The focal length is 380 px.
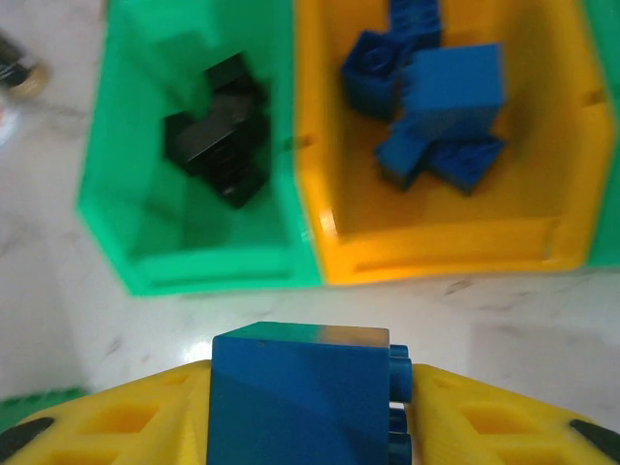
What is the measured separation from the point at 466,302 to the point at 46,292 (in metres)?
0.29

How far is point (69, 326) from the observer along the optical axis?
0.27 meters

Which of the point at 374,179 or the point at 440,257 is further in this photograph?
the point at 374,179

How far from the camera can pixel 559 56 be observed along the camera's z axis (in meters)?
0.16

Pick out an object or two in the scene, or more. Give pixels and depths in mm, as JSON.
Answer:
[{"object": "orange bin", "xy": [436, 247], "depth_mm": 175}, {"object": "blue lego", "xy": [300, 392], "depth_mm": 78}]

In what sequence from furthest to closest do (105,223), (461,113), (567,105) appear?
(105,223) → (461,113) → (567,105)

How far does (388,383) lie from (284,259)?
0.414 feet

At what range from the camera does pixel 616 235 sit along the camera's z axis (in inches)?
6.26

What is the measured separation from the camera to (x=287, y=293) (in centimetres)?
23.6

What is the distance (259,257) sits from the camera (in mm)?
199

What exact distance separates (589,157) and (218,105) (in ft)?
0.66

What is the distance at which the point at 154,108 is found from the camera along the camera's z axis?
0.815ft

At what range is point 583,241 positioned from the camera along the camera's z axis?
16.1 cm

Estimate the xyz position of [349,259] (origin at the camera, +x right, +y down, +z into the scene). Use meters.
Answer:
(0.019, 0.011, 0.186)

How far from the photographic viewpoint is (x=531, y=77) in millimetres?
187

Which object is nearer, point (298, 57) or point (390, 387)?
point (390, 387)

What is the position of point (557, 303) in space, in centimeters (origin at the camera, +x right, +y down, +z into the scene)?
(12.9, 3.5, 19.7)

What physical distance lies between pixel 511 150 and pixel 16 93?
407 millimetres
